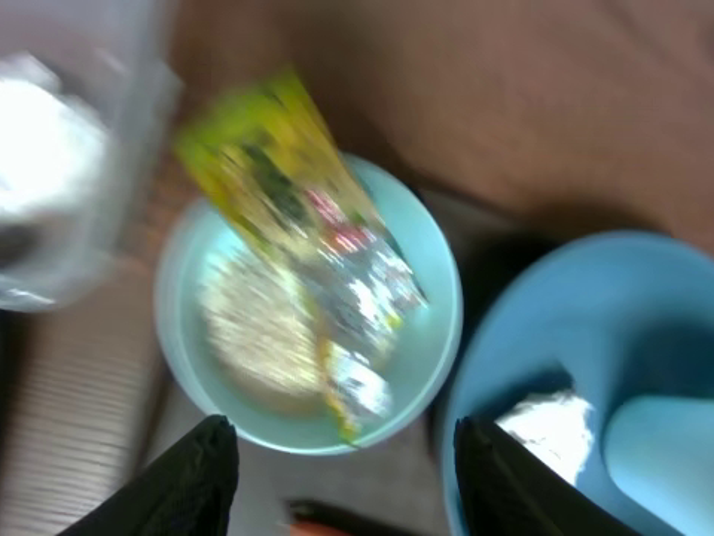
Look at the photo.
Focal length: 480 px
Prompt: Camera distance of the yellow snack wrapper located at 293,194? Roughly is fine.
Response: 19 centimetres

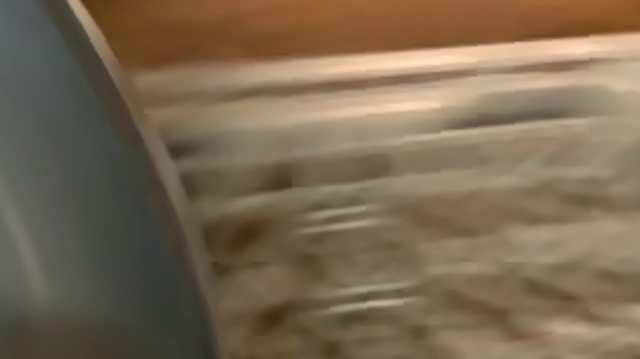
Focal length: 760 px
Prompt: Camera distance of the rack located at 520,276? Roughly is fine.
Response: 49 centimetres

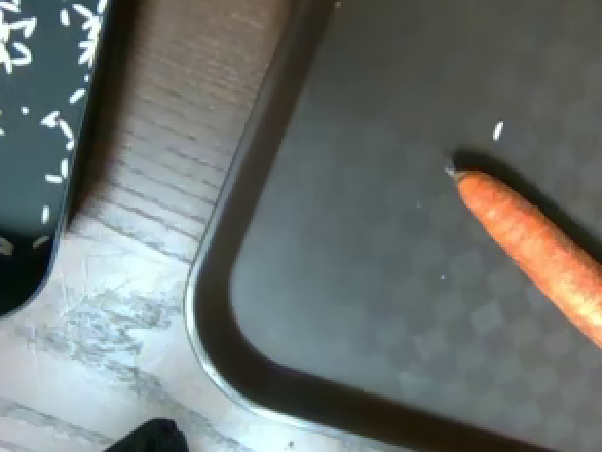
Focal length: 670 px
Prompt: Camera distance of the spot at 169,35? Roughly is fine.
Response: 24 centimetres

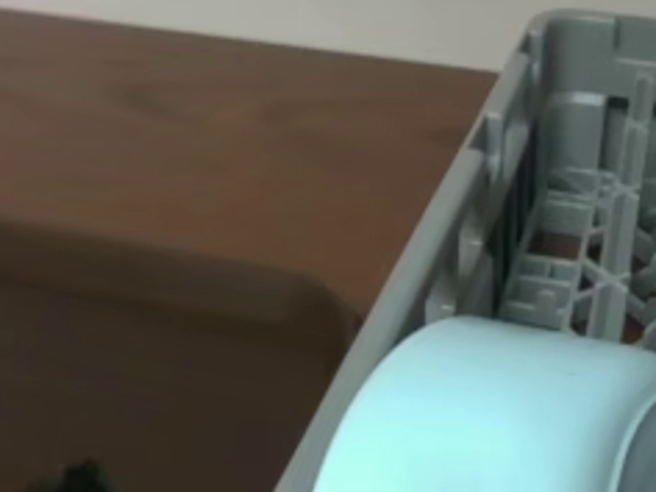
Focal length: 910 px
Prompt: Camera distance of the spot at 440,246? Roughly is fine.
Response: 26 centimetres

